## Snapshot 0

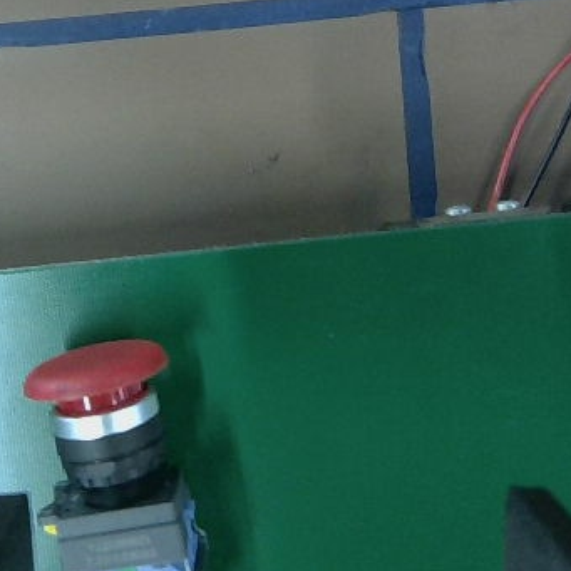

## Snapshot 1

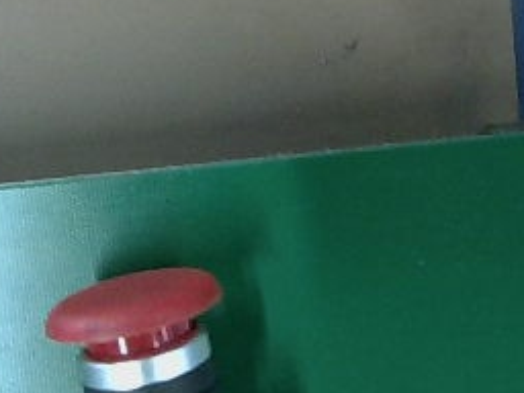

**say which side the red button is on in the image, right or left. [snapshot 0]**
left

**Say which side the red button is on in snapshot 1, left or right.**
left

